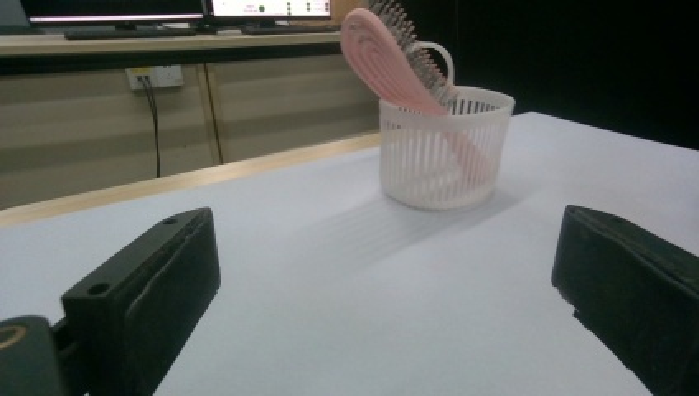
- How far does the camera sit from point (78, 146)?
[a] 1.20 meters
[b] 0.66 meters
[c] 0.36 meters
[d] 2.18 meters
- [a] 1.20 meters
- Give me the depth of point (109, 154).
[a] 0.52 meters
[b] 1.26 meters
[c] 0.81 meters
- [b] 1.26 meters
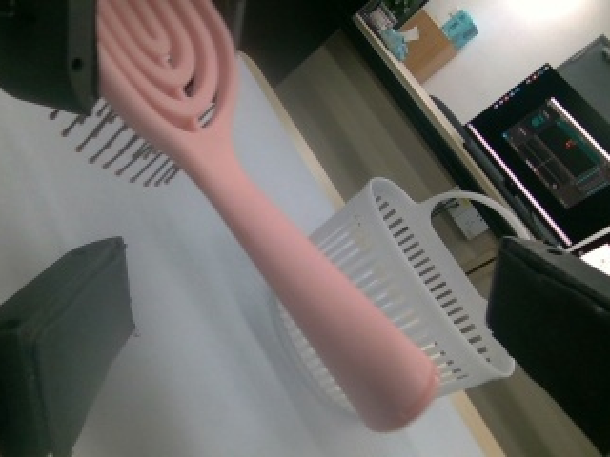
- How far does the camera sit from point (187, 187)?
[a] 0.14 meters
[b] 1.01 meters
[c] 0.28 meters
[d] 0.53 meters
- [c] 0.28 meters
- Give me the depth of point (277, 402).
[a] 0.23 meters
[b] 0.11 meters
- [a] 0.23 meters
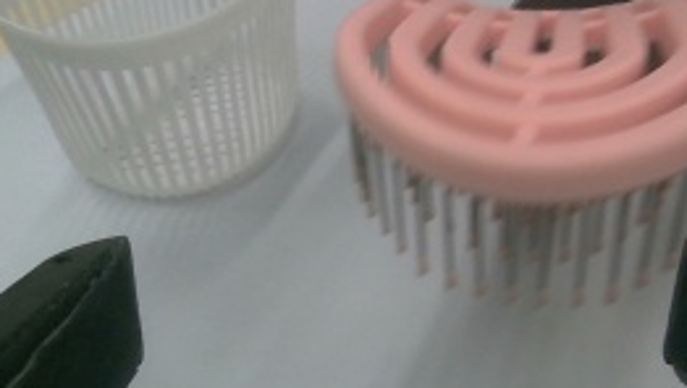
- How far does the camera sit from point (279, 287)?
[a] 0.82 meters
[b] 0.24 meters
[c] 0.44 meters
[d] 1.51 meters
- [b] 0.24 meters
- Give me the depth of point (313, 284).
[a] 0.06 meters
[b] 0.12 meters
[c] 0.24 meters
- [c] 0.24 meters
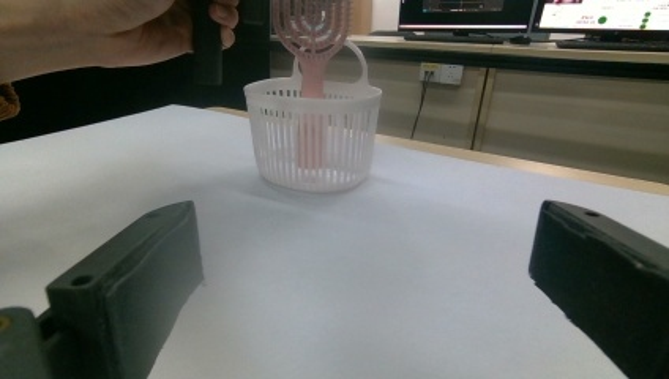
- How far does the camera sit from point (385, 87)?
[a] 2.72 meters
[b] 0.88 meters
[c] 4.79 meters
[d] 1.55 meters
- [d] 1.55 meters
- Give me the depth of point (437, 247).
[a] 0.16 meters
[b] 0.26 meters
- [b] 0.26 meters
